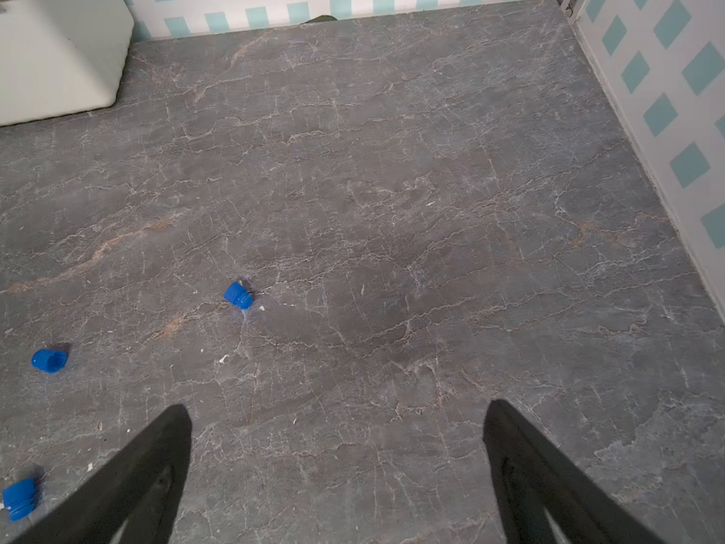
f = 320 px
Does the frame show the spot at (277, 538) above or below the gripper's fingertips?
Below
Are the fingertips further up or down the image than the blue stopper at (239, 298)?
Down
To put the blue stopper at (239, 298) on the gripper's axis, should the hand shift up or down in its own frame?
Down
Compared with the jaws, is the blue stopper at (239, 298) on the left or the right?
Left
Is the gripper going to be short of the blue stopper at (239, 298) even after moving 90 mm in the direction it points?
Yes
